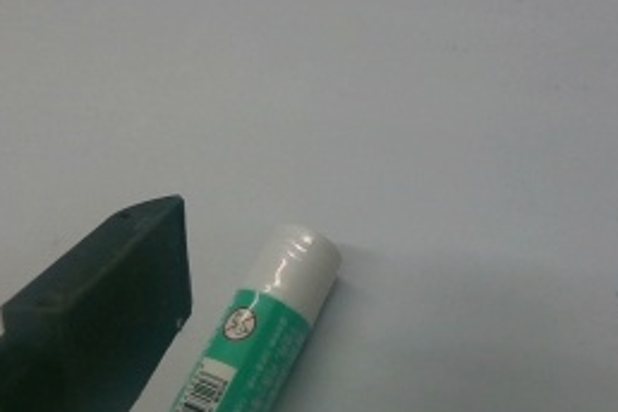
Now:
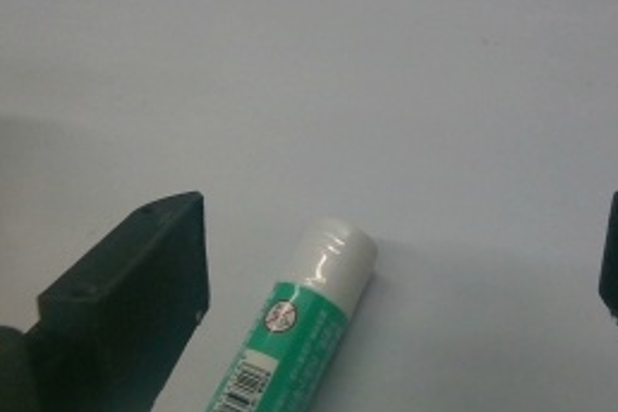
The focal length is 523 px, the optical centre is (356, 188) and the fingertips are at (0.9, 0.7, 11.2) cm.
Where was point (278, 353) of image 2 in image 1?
[236, 362]
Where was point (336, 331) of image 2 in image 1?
[297, 339]
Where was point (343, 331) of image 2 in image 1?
[305, 338]
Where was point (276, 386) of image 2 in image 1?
[233, 395]
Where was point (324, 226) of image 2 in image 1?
[286, 232]
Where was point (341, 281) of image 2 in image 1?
[301, 287]
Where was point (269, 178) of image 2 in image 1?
[236, 185]
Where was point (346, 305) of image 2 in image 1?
[307, 311]
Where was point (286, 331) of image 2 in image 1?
[245, 339]
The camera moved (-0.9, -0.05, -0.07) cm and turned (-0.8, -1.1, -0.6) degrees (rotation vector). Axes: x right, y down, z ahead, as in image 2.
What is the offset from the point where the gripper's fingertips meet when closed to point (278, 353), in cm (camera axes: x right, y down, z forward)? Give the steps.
Same point in image 1: (236, 362)
Lens distortion: small
Without the rotation = (236, 362) rotated by (0.8, 1.1, 0.6) degrees = (245, 352)
Disparity in x = 245 - 278 = -33 px
Pixels from centre = 245 - 356 = -111 px
Depth = (focal length * move right - pixels from centre * move ahead) / disparity = (523 * (-0.9) - (-111) * (-0.07)) / (-33) = (-470.7 - 7.77) / (-33) = -478.47 / (-33) = 14.5 cm
Right of the camera = (x - centre x) * depth / focal length = (278 - 356) * 14.5 / 523 = -2.2 cm
Down from the camera = (y - centre y) * depth / focal length = (353 - 188) * 14.5 / 523 = 4.6 cm
Offset = (right, down, depth) - fingertips = (-2.2, 4.6, 14.5) - (0.9, 0.7, 11.2) = (-3.1, 3.9, 3.3) cm
Would the fingertips close on that exact spot? no
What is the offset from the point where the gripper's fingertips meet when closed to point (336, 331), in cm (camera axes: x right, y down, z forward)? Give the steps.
Same point in image 1: (297, 339)
Lens distortion: small
Without the rotation = (297, 339) rotated by (0.8, 1.1, 0.6) degrees = (306, 330)
Disparity in x = 306 - 336 = -30 px
Pixels from centre = 306 - 356 = -50 px
Depth = (focal length * move right - pixels from centre * move ahead) / disparity = (523 * (-0.9) - (-50) * (-0.07)) / (-30) = (-470.7 - 3.5) / (-30) = -474.2 / (-30) = 15.8 cm
Right of the camera = (x - centre x) * depth / focal length = (336 - 356) * 15.8 / 523 = -0.6 cm
Down from the camera = (y - centre y) * depth / focal length = (331 - 188) * 15.8 / 523 = 4.3 cm
Offset = (right, down, depth) - fingertips = (-0.6, 4.3, 15.8) - (0.9, 0.7, 11.2) = (-1.5, 3.6, 4.6) cm
Would the fingertips close on that exact spot? no
